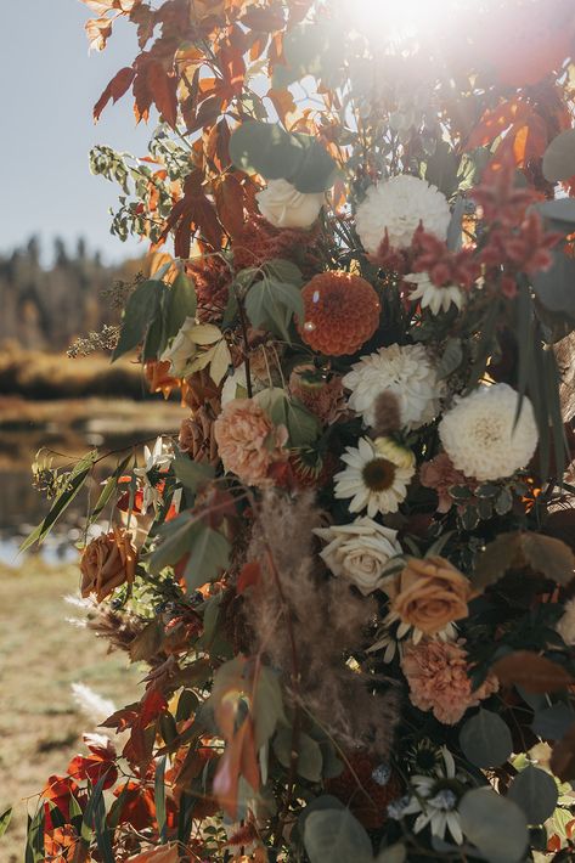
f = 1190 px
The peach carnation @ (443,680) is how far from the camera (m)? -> 0.948 m
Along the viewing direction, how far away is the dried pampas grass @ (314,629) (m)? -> 0.928 m
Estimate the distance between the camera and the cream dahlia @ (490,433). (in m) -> 0.923 m
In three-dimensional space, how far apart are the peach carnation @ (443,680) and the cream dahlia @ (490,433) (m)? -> 0.200 m
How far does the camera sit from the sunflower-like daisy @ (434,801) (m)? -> 0.935 m
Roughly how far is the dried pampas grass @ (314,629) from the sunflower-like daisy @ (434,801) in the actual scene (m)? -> 0.166 m
